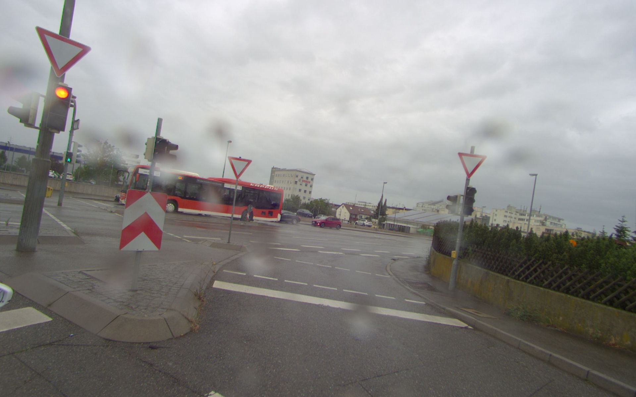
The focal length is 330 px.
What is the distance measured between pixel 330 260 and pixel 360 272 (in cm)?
191

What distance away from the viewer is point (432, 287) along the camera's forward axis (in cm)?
1250

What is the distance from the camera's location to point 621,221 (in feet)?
106

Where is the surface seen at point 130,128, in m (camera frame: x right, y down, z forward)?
(-2.35, -0.94, 4.06)

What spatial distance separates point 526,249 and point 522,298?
1.19 m

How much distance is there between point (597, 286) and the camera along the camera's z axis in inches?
243

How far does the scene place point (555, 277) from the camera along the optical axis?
7.15m

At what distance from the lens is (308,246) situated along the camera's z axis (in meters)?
16.4

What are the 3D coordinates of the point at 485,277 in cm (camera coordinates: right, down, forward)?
(455, 186, 898)

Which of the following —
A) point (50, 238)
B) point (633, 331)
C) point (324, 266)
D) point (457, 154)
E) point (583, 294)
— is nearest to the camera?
point (633, 331)

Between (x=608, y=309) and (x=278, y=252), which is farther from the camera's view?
(x=278, y=252)

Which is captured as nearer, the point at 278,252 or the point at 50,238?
the point at 50,238

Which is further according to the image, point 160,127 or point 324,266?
point 324,266

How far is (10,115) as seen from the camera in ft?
19.0

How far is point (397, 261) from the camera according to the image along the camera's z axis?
16.6 meters

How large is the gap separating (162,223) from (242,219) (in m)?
21.1

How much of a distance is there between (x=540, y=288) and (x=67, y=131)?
1025 cm

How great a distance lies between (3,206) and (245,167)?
34.2 feet

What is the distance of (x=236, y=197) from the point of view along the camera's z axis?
85.7 feet

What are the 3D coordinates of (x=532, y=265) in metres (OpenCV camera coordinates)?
(4.87, 1.29, 7.48)

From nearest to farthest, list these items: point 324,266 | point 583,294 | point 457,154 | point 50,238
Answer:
point 583,294 < point 50,238 < point 457,154 < point 324,266

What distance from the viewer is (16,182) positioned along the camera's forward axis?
89.1 ft

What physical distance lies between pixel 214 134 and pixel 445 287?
29.2 ft
